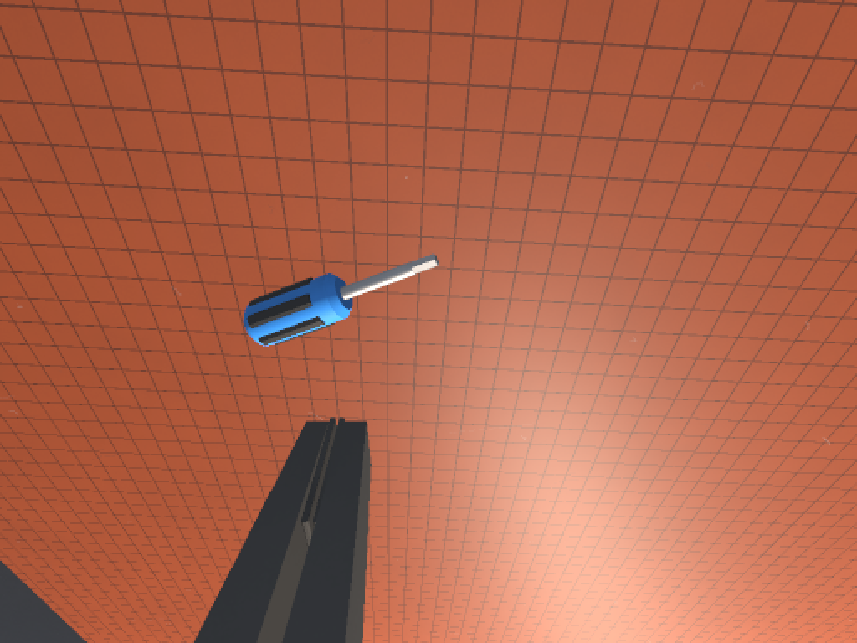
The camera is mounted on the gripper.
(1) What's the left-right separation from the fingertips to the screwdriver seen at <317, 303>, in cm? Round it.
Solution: 2 cm left.
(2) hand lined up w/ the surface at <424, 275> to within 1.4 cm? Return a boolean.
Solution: False
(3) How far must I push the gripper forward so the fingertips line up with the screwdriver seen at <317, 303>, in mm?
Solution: Approx. 62 mm.
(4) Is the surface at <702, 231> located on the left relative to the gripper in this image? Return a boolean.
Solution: False
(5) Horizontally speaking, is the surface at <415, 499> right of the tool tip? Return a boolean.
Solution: True
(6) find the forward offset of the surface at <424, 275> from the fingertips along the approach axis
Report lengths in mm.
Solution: Approx. 81 mm.
